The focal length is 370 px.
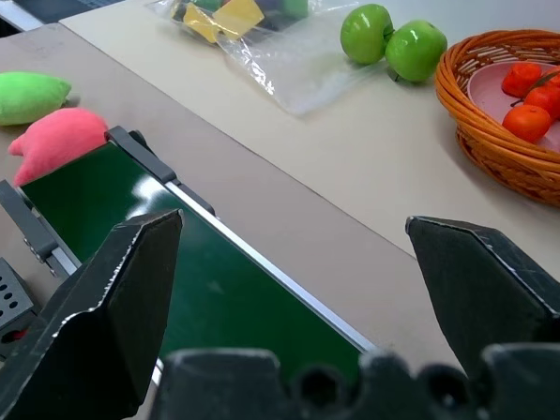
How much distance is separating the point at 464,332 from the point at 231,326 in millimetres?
149

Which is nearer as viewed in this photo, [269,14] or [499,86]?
[499,86]

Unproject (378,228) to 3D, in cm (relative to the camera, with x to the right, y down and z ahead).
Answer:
(8.8, 1.6, 34.0)

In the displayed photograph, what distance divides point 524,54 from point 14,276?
580mm

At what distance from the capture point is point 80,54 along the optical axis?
56.1cm

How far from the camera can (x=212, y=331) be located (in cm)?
20.5

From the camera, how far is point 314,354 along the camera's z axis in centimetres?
19.9

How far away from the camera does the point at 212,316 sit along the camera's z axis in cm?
21.1

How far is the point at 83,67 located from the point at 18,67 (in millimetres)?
98

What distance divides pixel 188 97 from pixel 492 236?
464 mm

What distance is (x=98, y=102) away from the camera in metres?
0.47

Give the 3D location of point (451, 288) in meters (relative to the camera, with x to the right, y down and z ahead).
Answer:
(0.038, 0.017, 0.084)

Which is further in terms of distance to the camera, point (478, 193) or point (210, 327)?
point (478, 193)

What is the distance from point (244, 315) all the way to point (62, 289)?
15.9cm

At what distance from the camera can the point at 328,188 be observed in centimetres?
37.4

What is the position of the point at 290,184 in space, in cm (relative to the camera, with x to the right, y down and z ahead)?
(1.0, -2.6, 37.8)

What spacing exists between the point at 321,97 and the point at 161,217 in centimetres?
42.6

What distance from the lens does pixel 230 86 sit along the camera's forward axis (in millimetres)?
499

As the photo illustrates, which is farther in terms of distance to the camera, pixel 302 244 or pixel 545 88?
pixel 545 88

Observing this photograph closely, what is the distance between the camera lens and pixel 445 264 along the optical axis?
8.6 cm

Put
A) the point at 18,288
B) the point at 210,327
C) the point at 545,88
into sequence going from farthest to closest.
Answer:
the point at 545,88
the point at 18,288
the point at 210,327

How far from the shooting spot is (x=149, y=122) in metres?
0.45

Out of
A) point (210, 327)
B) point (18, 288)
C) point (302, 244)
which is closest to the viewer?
point (210, 327)
